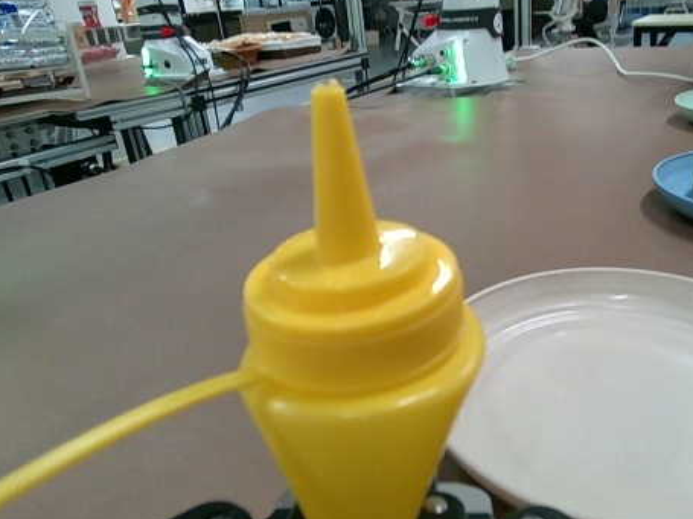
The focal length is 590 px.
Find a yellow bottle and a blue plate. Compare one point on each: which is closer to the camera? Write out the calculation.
Yellow bottle: at (366, 350), depth ≈ 9.4 cm
Blue plate: at (673, 175), depth ≈ 55.2 cm
Comparison: 9.4 < 55.2
Closer to the camera: yellow bottle
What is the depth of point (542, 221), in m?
0.515
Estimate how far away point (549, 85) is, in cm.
113.6
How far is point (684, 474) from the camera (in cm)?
24.2
